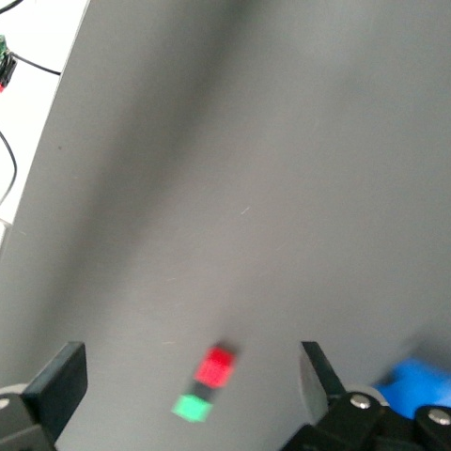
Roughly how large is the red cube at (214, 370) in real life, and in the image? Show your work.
Actual size ≈ 6.0 cm
Endpoints: (207, 385), (225, 350)
Size in the image = sqrt((225 - 207)^2 + (385 - 350)^2) = 39 px
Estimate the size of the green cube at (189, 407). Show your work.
Actual size ≈ 5.2 cm
Endpoints: (177, 401), (207, 416)
Size in the image = sqrt((207 - 177)^2 + (416 - 401)^2) = 34 px
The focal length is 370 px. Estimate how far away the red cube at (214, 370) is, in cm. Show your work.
Distance from the camera = focal length * actual size / size in the image = 370 * 6.0 / 39 = 56.9 cm
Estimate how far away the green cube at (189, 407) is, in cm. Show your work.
Distance from the camera = focal length * actual size / size in the image = 370 * 5.2 / 34 = 56.6 cm
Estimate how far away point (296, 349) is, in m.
0.53
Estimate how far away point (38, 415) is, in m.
0.11
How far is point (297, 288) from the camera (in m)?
0.51
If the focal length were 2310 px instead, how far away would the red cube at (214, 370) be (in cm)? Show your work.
Distance from the camera = focal length * actual size / size in the image = 2310 * 6.0 / 39 = 355.4 cm
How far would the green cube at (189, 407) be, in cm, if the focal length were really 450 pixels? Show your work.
Distance from the camera = focal length * actual size / size in the image = 450 * 5.2 / 34 = 68.8 cm
